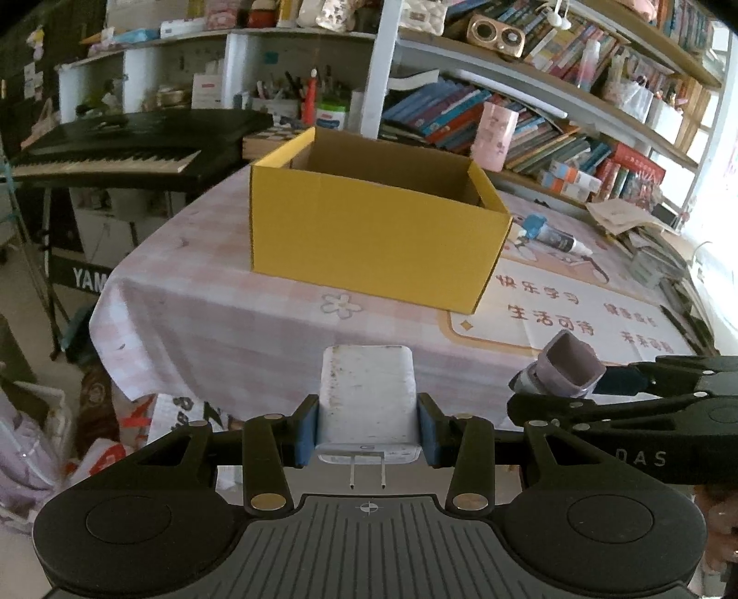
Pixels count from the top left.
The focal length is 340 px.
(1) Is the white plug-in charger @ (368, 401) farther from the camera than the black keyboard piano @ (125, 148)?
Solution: no
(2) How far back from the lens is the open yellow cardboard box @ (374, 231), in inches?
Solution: 11.7
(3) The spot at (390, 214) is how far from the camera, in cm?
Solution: 28.3
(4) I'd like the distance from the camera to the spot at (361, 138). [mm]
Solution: 426
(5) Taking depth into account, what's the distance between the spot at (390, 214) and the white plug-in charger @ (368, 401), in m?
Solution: 0.197
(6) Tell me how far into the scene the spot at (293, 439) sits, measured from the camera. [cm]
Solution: 9.6
